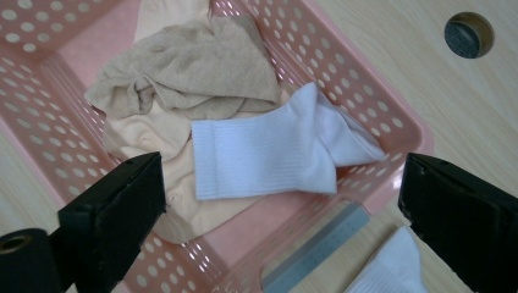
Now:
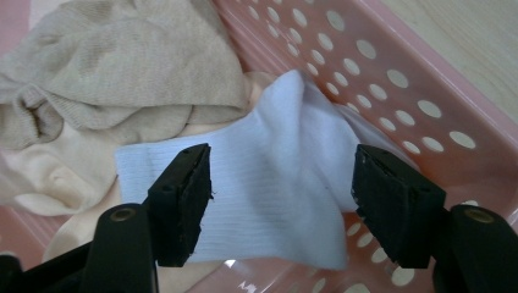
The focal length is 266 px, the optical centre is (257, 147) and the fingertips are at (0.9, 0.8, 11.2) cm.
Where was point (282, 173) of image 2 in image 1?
[302, 141]
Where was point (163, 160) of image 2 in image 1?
[221, 132]
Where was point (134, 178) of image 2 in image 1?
[203, 142]
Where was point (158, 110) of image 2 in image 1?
[220, 100]
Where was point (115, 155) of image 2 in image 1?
[192, 126]
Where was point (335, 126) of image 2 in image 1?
[333, 116]
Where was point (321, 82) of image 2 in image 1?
[326, 91]
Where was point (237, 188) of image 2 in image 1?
[272, 150]
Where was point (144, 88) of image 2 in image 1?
[219, 84]
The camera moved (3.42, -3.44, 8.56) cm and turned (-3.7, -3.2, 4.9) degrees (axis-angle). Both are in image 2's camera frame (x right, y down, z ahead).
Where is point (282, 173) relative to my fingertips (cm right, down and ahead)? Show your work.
In image 1: (302, 141)
Lens distortion: small
With the camera's turn undone = (302, 141) rotated by (3.7, 3.2, -4.9) degrees = (316, 119)
Shift in y = 119 - 173 = -54 px
Pixels from centre = 119 - 147 = -28 px
Depth = (focal length · move down - pixels from centre · move ahead) / shift = (266 · (-3.44) - (-28) · 8.56) / (-54) = (-915.04 - (-239.68)) / (-54) = -675.36 / (-54) = 12.5 cm
Right of the camera = (x - centre x) · depth / focal length = (282 - 257) · 12.5 / 266 = 1.2 cm
Down from the camera = (y - centre y) · depth / focal length = (173 - 147) · 12.5 / 266 = 1.2 cm
Offset = (right, down, depth) - fingertips = (1.2, 1.2, 12.5) - (0.9, 0.8, 11.2) = (0.3, 0.4, 1.3) cm
Between the fingers? maybe
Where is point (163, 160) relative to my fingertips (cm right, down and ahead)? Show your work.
In image 1: (221, 132)
Lens distortion: small
With the camera's turn undone = (221, 132) rotated by (3.7, 3.2, -4.9) degrees = (234, 117)
Shift in x = 234 - 163 = 71 px
Pixels from centre = 234 - 257 = -23 px
Depth = (focal length · move right - pixels from centre · move ahead) / shift = (266 · 3.42 - (-23) · 8.56) / 71 = (909.72 - (-196.88)) / 71 = 1106.6 / 71 = 15.6 cm
Right of the camera = (x - centre x) · depth / focal length = (163 - 257) · 15.6 / 266 = -5.5 cm
Down from the camera = (y - centre y) · depth / focal length = (160 - 147) · 15.6 / 266 = 0.8 cm
Offset = (right, down, depth) - fingertips = (-5.5, 0.8, 15.6) - (0.9, 0.8, 11.2) = (-6.4, 0.0, 4.4) cm
Between the fingers? no
